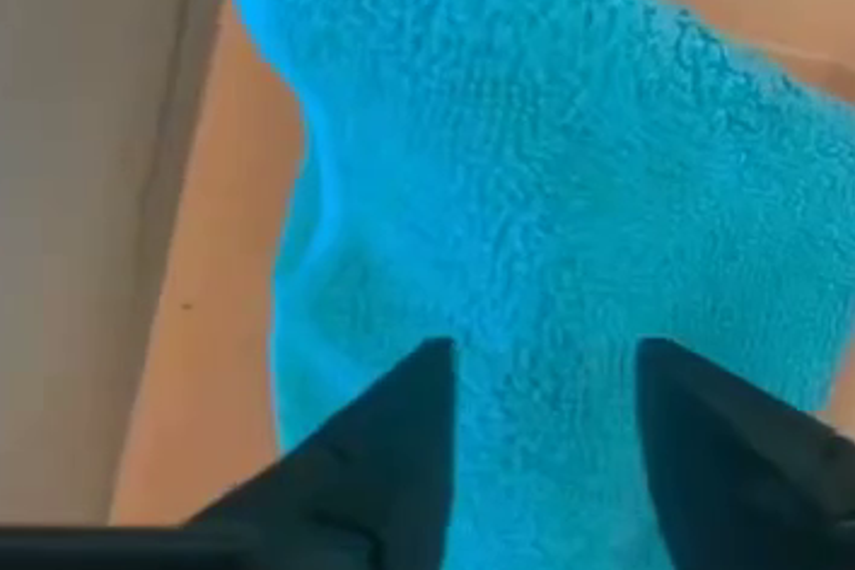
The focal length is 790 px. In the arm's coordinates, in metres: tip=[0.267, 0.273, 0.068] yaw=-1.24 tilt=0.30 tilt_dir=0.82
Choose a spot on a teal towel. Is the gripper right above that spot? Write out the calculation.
Teal towel: at (539, 206)
Where the gripper would land: (564, 279)
Offset right in the image ≈ -0.001 m
Offset up in the image ≈ 0.022 m
Image right, in the arm's axes = (cos(yaw), sin(yaw)) = (cos(-1.24), sin(-1.24)) = (0.325, -0.946)
Image up, in the arm's axes = (-sin(yaw), cos(yaw)) = (0.946, 0.325)
Move = offset right × image right + offset up × image up = -0.001 × (0.325, -0.946) + 0.022 × (0.946, 0.325) = (0.020, 0.008) m
New position = tip + move = (0.267, 0.273) + (0.020, 0.008) = (0.287, 0.281) m
Length of the move = √(0.020² + 0.008²) = 0.022 m
Lined up (within 0.02 m)? 0.022 ≥ 0.02, so no
